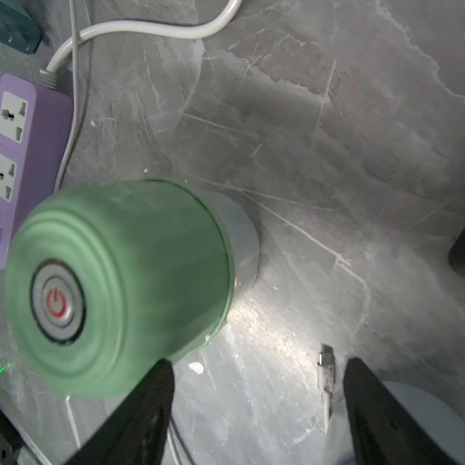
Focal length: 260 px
Which way do you shift the gripper sideways to widen the gap between it and the mint green grinder?
right

On the image's horizontal axis, does the purple power strip fall left or right of the mint green grinder?
left

Does the purple power strip have to move farther from or closer to the camera to get to the mint green grinder?
closer

